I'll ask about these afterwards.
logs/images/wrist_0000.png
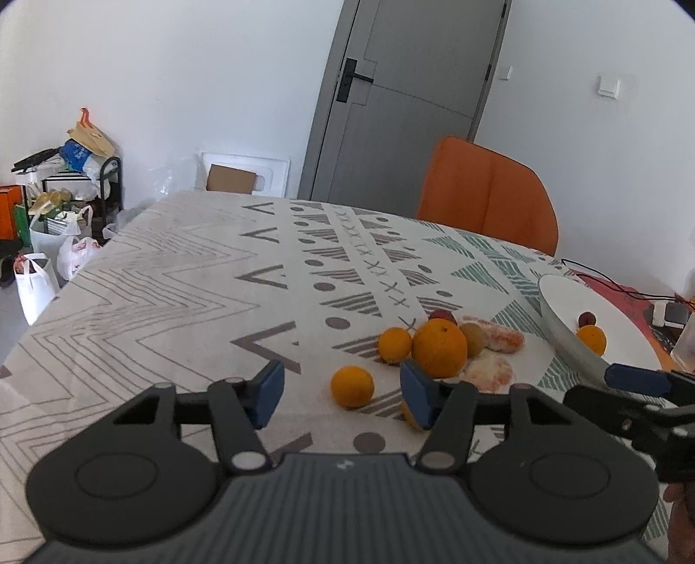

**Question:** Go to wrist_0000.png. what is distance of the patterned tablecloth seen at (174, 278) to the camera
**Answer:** 9.2 inches.

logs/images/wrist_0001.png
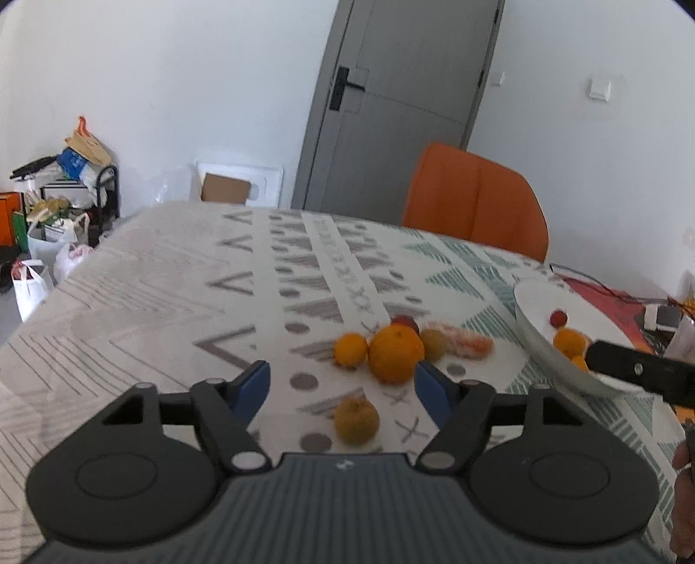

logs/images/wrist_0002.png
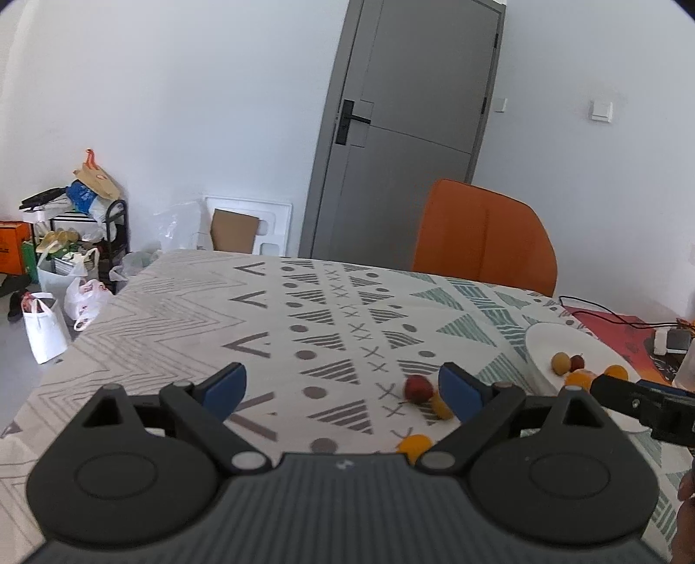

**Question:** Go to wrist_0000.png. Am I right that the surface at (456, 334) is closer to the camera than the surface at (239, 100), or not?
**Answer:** Yes.

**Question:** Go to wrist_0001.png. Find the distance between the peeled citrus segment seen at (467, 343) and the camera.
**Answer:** 10.0 inches.

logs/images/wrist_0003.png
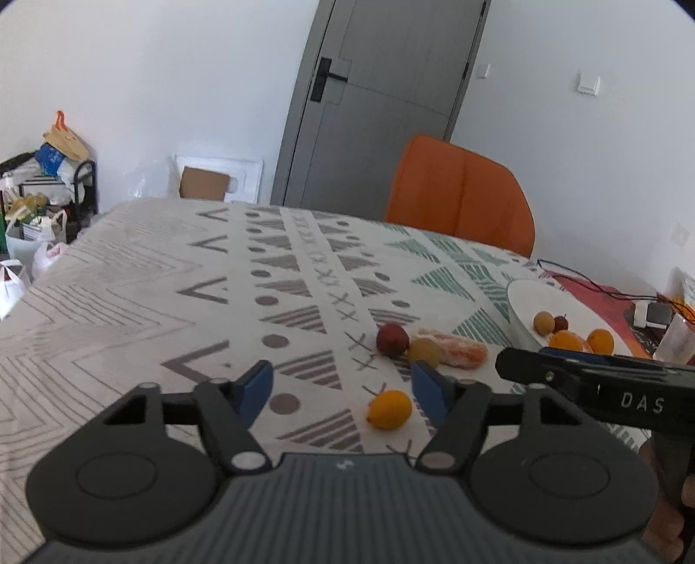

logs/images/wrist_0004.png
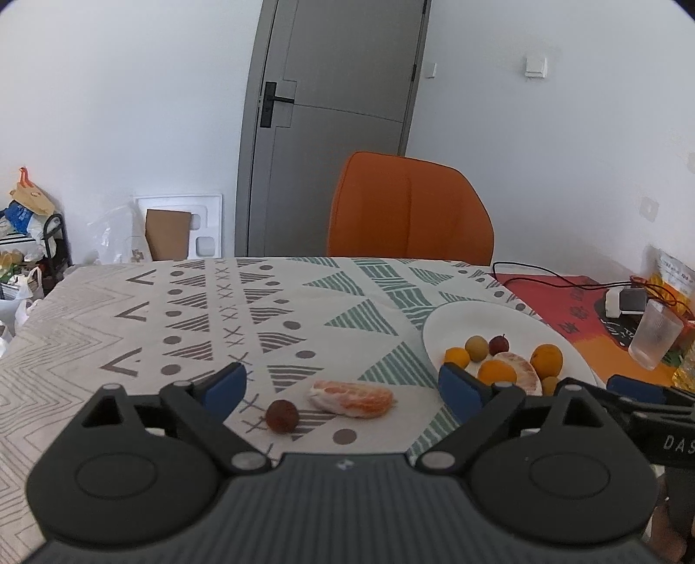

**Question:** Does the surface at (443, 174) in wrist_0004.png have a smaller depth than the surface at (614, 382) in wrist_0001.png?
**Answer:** No.

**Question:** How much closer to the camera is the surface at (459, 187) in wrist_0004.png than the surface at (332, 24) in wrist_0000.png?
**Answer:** 13.2 inches.

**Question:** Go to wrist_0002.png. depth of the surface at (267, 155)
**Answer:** 57.2 inches.

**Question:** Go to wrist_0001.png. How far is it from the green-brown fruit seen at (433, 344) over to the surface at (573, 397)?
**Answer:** 6.4 inches.

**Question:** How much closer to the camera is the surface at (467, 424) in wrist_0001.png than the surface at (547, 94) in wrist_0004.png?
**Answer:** 27.3 inches.

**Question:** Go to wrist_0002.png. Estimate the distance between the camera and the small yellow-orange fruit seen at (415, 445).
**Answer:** 7.7 inches.

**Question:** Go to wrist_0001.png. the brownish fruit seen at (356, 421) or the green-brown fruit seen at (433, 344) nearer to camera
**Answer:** The brownish fruit.

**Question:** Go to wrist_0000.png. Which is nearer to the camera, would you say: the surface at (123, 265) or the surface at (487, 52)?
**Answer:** The surface at (123, 265).

